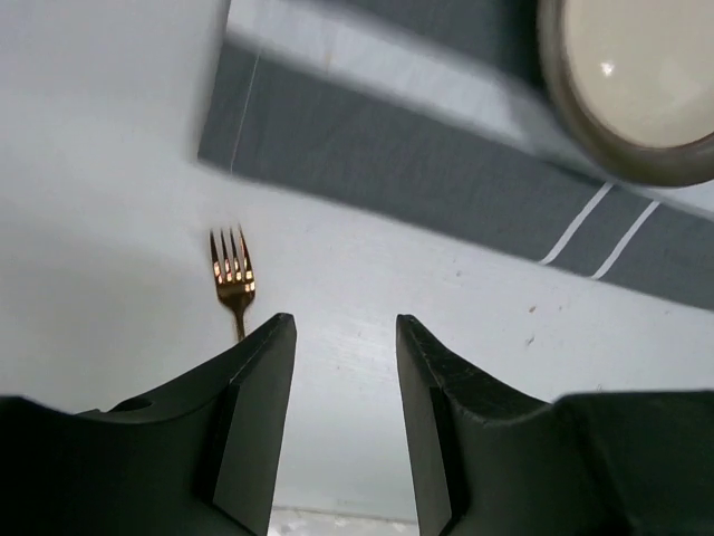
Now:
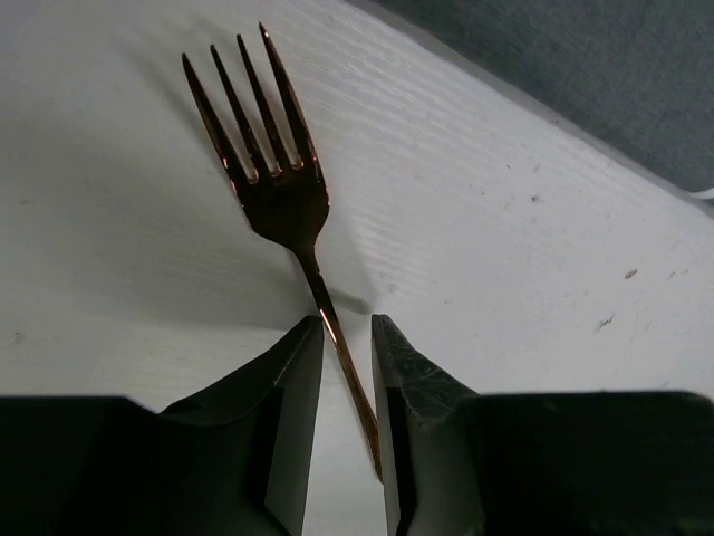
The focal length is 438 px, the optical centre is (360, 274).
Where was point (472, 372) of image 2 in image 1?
hidden
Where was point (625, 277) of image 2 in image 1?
[529, 311]
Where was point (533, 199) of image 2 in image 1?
[457, 275]
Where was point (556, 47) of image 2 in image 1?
[438, 214]
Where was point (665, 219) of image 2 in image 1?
[536, 276]
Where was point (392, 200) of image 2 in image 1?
[387, 283]
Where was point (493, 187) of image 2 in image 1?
[433, 271]
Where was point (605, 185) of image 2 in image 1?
[491, 264]
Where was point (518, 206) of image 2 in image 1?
[448, 279]
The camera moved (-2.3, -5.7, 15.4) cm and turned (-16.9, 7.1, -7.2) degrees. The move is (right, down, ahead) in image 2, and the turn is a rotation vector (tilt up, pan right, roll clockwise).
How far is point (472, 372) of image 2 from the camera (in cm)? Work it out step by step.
Same point in image 1: hidden, so can't triangulate
Estimated depth ~ 18.6 cm
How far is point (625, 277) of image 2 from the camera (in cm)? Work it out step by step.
Same point in image 1: (529, 311)
Lens distortion: small
With the camera's turn undone = (529, 311) rotated by (16.9, -7.1, 7.2) degrees = (473, 199)
Shift in x = 473 - 625 = -152 px
Pixels from centre = 473 - 360 = 113 px
Depth = (focal length * move right - pixels from centre * move ahead) / shift = (438 * (-2.3) - 113 * 15.4) / (-152) = (-1007.4 - 1740.2) / (-152) = -2747.6 / (-152) = 18.1 cm
